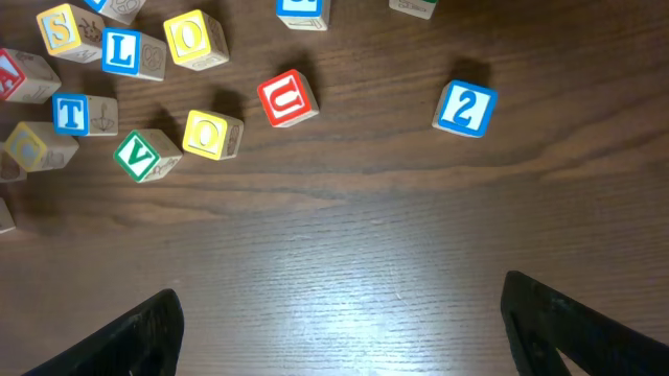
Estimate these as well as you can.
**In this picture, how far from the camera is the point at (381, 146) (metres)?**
0.252 metres

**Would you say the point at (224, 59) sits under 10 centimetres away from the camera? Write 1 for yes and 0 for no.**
0

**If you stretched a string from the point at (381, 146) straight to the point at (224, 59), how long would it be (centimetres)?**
13.4 centimetres

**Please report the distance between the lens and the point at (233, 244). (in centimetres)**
28.4 centimetres

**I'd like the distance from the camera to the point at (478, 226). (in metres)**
0.250 metres

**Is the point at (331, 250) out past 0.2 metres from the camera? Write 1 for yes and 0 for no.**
1

